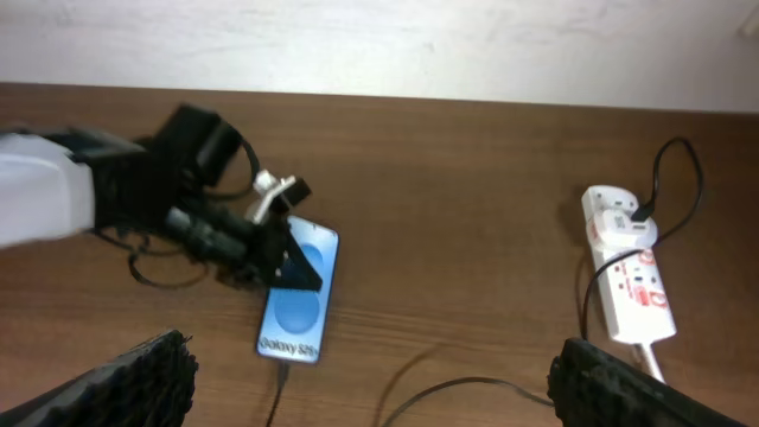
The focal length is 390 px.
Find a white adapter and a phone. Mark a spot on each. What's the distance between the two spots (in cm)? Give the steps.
White adapter: at (631, 290), depth ≈ 44.4 cm
Phone: at (291, 333), depth ≈ 43.0 cm
Offset across the image ≈ 39.4 cm
Depth offset = 44.4 − 43.0 = 1.4 cm
Straight-line distance = √(offset across the image² + depth offset²) = √(39.4² + 1.4²) = 39.4 cm
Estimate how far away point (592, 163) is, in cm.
58.3
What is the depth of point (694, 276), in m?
0.479
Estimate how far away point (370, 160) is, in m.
0.593
